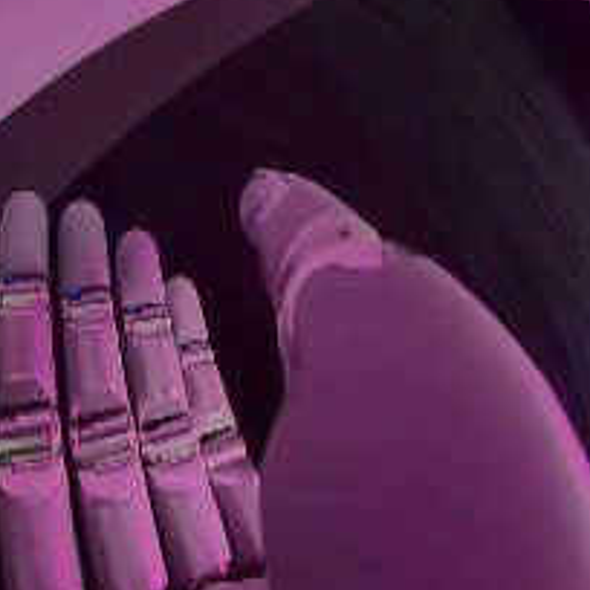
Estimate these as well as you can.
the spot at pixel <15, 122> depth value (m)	0.197
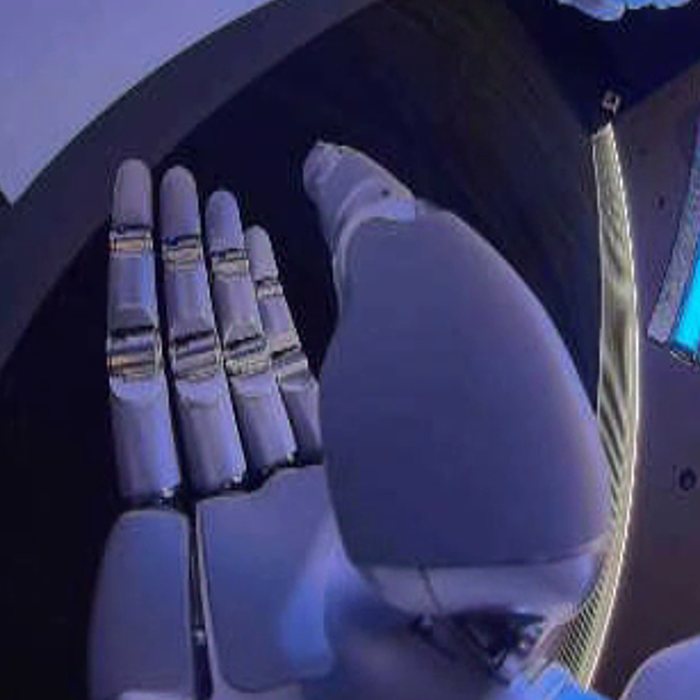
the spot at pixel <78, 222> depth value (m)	0.196
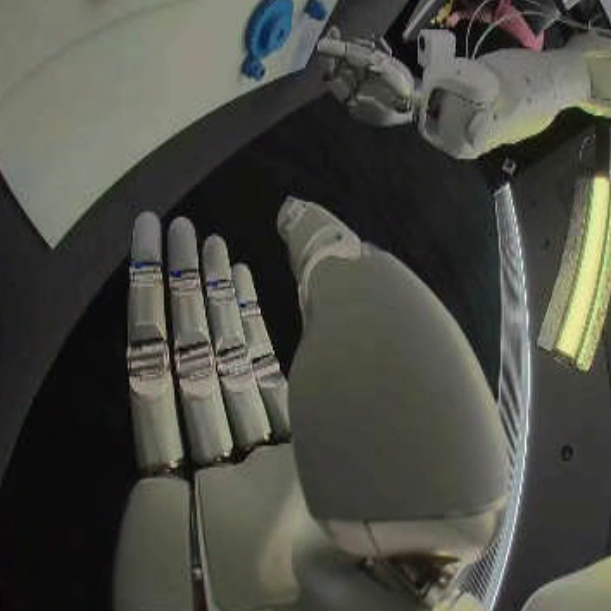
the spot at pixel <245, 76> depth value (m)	0.217
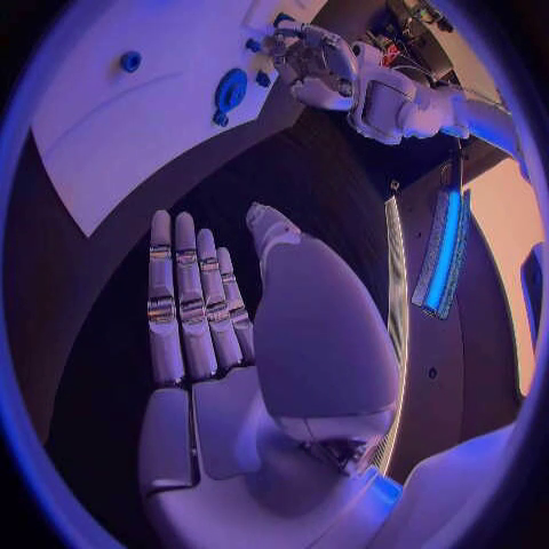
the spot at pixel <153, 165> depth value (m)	0.158
